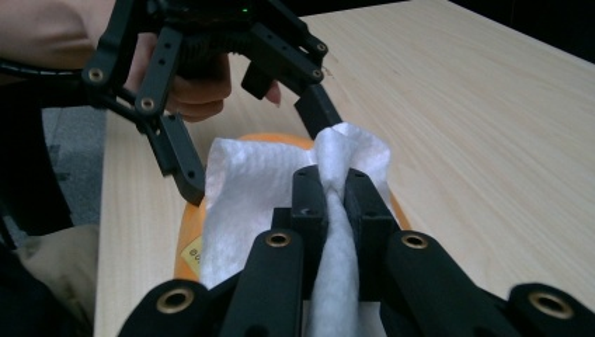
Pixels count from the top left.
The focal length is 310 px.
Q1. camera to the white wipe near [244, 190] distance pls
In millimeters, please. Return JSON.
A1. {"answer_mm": 105}

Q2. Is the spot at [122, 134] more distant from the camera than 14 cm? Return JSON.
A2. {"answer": true}

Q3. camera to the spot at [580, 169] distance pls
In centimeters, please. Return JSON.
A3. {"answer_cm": 27.0}

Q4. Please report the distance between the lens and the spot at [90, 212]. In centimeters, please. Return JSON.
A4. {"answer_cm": 109.3}

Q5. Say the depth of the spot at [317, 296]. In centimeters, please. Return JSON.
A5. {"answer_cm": 6.7}

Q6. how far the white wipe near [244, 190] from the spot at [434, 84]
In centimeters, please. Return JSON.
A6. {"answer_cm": 34.2}

